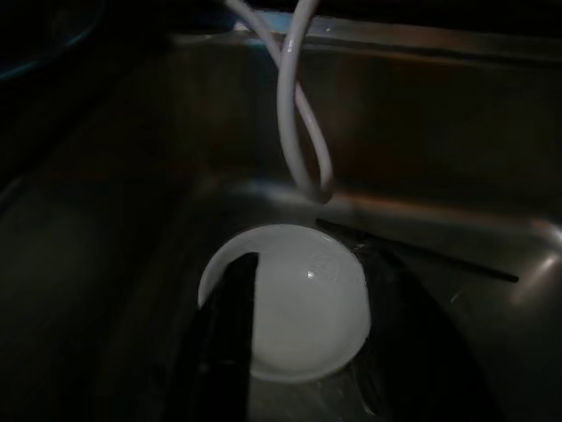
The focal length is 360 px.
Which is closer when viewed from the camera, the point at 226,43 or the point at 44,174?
the point at 44,174

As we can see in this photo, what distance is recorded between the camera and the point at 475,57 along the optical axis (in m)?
0.282

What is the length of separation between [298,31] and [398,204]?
0.259 metres

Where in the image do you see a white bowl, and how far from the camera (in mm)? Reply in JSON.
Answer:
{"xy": [294, 299], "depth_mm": 337}

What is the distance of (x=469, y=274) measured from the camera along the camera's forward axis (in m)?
0.381

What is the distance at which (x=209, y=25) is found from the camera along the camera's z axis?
29.9cm

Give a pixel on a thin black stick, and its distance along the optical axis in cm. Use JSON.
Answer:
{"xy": [421, 254], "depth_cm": 39.1}

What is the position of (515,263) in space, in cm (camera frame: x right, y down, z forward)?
(25.2, 5.7, 38.7)

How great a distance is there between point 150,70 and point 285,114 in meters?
0.153

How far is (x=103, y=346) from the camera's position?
277 mm

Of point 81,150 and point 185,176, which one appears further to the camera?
point 185,176

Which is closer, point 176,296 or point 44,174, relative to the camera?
point 44,174

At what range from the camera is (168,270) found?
34.4 cm

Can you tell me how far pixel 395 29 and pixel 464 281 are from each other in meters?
0.258

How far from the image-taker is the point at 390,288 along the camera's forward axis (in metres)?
0.088

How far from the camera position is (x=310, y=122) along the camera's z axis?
23.6cm

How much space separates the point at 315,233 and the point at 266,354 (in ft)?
0.394

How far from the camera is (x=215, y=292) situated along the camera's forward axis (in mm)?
87

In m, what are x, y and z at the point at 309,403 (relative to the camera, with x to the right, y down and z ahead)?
(0.022, 0.152, 0.285)
